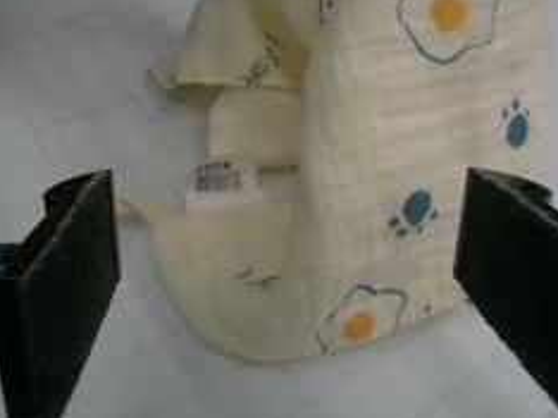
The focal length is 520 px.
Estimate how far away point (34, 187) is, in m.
0.205
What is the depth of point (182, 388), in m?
0.152
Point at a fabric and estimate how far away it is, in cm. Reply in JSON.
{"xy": [368, 34], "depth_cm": 13.7}
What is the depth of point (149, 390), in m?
0.152
